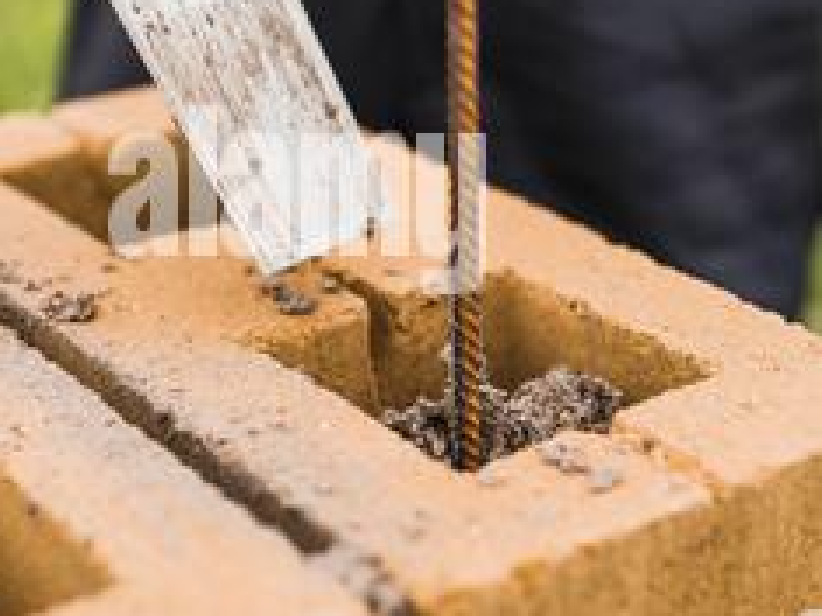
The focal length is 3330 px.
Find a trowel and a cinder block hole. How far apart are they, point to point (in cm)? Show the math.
Trowel: at (222, 12), depth: about 104.6 cm
Cinder block hole: at (515, 344), depth: about 106.6 cm
Difference across the image: about 14.0 cm
Depth difference = 106.6 - 104.6 = 2.0 cm
Total distance = sqrt(difference across the image^2 + depth difference^2) = sqrt(14.0^2 + 2.0^2) = 14.1 cm
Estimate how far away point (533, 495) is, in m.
0.917
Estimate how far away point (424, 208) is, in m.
1.131
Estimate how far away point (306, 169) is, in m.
1.039
